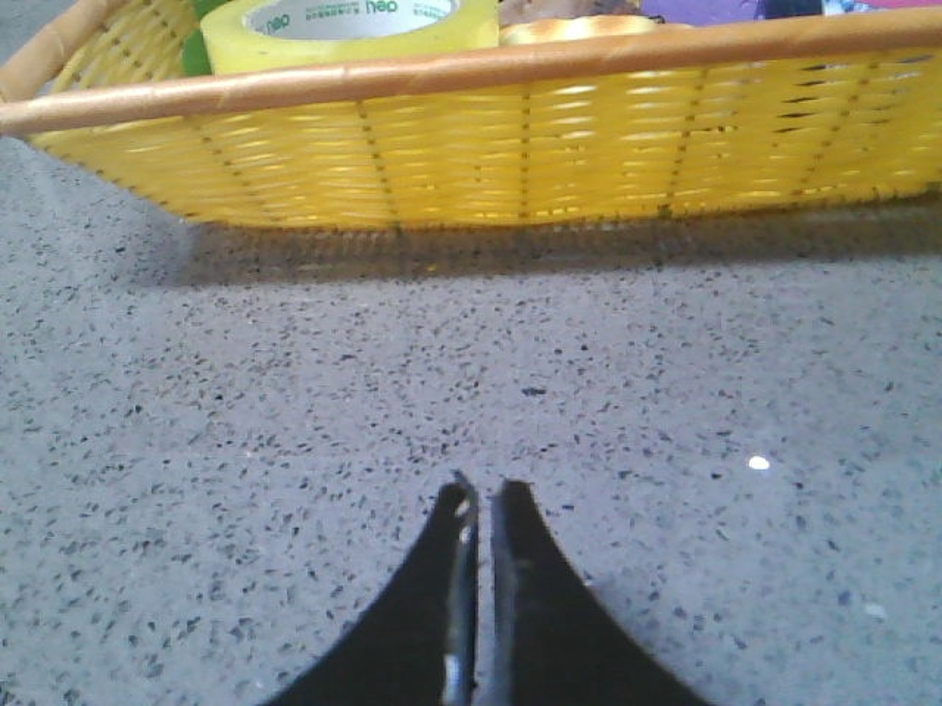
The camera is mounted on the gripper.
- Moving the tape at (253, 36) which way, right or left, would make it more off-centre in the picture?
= left
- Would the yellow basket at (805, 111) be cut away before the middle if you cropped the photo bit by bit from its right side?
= yes
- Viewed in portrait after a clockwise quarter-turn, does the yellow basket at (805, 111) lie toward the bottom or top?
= bottom
